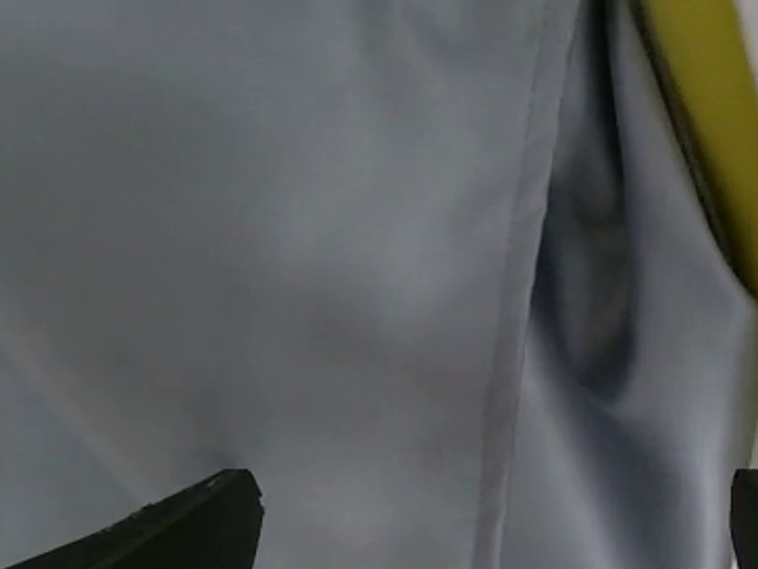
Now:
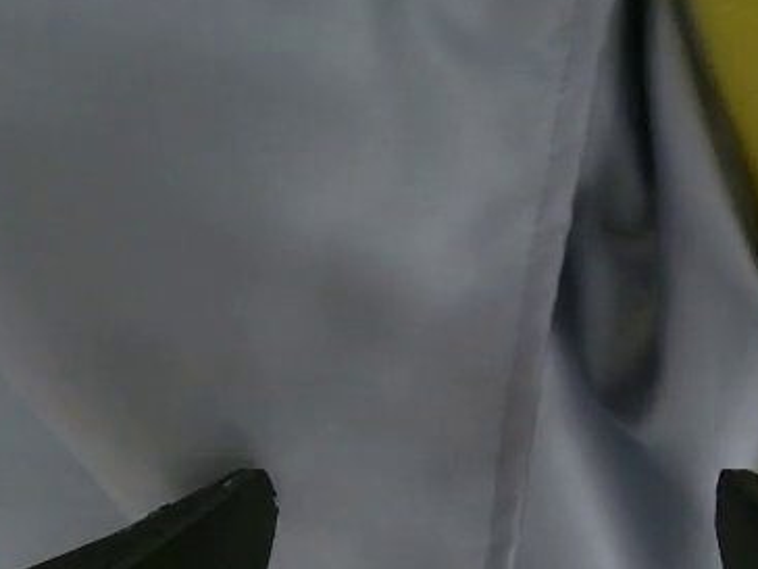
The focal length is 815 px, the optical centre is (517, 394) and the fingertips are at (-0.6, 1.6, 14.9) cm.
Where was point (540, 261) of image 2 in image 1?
[516, 242]
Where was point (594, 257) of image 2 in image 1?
[569, 243]
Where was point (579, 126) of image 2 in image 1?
[551, 121]
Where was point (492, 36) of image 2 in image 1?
[468, 38]
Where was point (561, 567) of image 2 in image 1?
[544, 537]
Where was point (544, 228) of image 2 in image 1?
[521, 216]
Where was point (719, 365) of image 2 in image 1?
[687, 342]
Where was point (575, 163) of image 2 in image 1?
[548, 156]
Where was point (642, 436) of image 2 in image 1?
[618, 412]
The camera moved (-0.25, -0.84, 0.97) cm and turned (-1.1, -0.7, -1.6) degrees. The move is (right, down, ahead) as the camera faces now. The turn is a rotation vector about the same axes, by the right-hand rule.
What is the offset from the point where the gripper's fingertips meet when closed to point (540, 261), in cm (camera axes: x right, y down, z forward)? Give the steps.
Match in image 1: (516, 242)
Lens distortion: small
Without the rotation = (516, 242) rotated by (1.1, 0.7, 1.6) degrees = (530, 226)
Disparity in y = 226 - 261 = -35 px
Pixels from centre = 226 - 394 = -168 px
Depth = (focal length · move down - pixels from centre · move ahead) / disparity = (815 · (-0.84) - (-168) · 0.97) / (-35) = (-684.6 - (-162.96)) / (-35) = -521.64 / (-35) = 14.9 cm
Right of the camera = (x - centre x) · depth / focal length = (540 - 517) · 14.9 / 815 = 0.4 cm
Down from the camera = (y - centre y) · depth / focal length = (261 - 394) · 14.9 / 815 = -2.4 cm
From the fingertips = (right, down, depth) - fingertips = (0.4, -2.4, 14.9) - (-0.6, 1.6, 14.9) = (1.0, -4.0, 0.0) cm
Would the fingertips close on that exact spot? no
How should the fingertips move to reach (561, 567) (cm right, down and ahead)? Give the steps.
Match in image 1: (544, 537)
Lens distortion: small
Without the rotation = (544, 537) rotated by (1.1, 0.7, 1.6) degrees = (550, 522)
Disparity in y = 522 - 567 = -45 px
Pixels from centre = 522 - 394 = 128 px
Depth = (focal length · move down - pixels from centre · move ahead) / disparity = (815 · (-0.84) - 128 · 0.97) / (-45) = (-684.6 - 124.16) / (-45) = -808.76 / (-45) = 18.0 cm
Right of the camera = (x - centre x) · depth / focal length = (561 - 517) · 18.0 / 815 = 1.0 cm
Down from the camera = (y - centre y) · depth / focal length = (567 - 394) · 18.0 / 815 = 3.8 cm
From the fingertips = (right, down, depth) - fingertips = (1.0, 3.8, 18.0) - (-0.6, 1.6, 14.9) = (1.6, 2.2, 3.1) cm
Would the fingertips close on that exact spot? no
